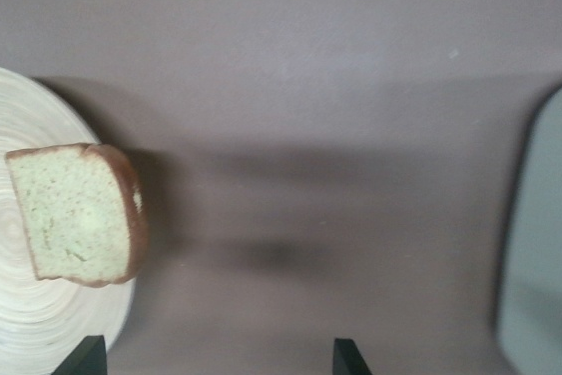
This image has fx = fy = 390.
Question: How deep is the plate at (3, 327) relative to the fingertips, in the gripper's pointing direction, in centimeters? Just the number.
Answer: 23.9

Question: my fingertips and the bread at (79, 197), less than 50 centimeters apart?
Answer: Yes

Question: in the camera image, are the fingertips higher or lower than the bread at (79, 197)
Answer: Lower

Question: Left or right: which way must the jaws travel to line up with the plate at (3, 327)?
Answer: left

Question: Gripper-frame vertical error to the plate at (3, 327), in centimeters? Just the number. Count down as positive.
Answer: 9.8

